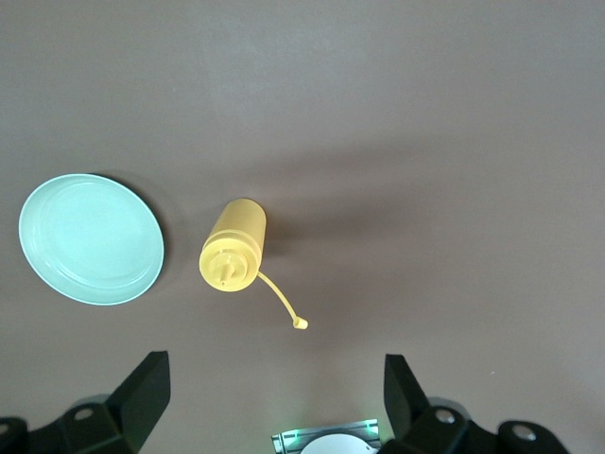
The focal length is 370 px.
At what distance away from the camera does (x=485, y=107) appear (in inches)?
19.23

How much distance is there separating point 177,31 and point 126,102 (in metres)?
0.11

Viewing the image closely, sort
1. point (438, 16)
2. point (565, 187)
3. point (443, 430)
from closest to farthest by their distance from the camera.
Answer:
point (443, 430) → point (438, 16) → point (565, 187)

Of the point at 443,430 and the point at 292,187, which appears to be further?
the point at 292,187

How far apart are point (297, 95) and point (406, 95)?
0.14 metres

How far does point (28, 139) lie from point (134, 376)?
0.51m

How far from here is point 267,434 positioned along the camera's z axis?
26.45 inches

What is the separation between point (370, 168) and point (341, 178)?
0.136ft

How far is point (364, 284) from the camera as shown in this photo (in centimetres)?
57.2

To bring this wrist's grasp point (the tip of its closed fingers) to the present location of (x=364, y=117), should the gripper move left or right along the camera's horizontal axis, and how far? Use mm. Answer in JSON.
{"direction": "right", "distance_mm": 90}

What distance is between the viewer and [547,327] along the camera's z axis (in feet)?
2.00

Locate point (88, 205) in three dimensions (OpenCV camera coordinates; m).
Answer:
(-0.305, -0.032, 0.512)

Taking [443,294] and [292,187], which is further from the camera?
[443,294]

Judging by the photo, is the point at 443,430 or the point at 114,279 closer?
the point at 443,430

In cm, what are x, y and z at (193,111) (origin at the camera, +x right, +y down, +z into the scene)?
(-14.7, -15.5, 48.1)

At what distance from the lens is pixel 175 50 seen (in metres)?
0.46

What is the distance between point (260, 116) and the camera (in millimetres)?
485

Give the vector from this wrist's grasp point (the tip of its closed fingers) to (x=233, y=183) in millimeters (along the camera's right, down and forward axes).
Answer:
(-90, -122, 351)

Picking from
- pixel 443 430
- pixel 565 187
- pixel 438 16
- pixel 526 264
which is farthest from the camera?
pixel 526 264

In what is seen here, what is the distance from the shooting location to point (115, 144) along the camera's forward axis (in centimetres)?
49.2

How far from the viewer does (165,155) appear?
0.50 meters

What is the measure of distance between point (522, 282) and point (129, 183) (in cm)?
61.5

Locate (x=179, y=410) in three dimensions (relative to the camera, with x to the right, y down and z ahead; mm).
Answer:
(-224, 323, 647)

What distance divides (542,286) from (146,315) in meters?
0.64

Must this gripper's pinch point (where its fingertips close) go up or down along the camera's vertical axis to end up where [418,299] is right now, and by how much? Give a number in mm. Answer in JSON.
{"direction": "down", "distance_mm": 53}

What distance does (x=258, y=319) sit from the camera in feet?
1.93

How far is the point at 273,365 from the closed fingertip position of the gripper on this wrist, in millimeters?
490
